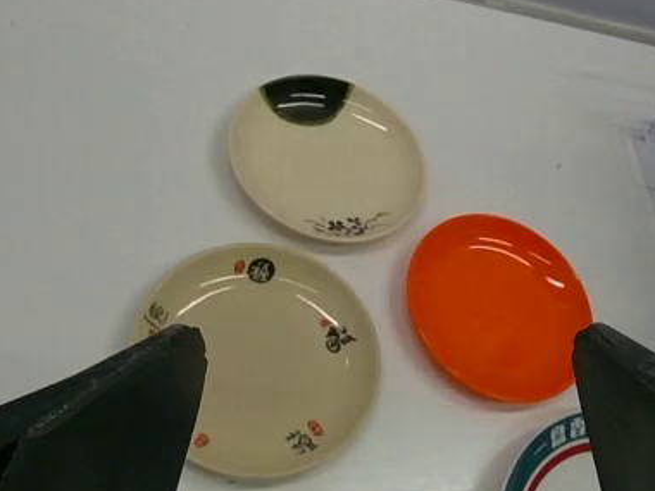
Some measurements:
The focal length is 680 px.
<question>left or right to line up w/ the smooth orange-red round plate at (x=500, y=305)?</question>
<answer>Right</answer>
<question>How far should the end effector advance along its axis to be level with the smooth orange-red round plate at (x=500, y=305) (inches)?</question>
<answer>8.2 in</answer>
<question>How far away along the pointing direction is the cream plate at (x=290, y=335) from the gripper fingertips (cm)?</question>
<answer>15.4 cm</answer>
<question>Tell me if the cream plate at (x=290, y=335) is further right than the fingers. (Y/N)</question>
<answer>N</answer>
